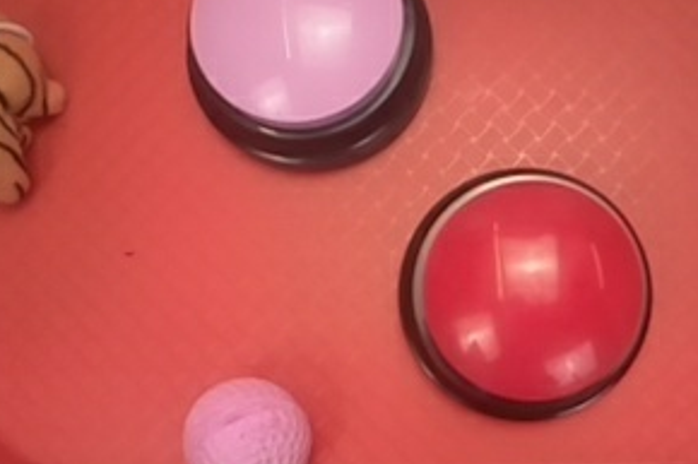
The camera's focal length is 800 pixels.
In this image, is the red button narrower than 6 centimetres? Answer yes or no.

No.

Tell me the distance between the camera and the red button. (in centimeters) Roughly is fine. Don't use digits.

Twenty-five centimetres.

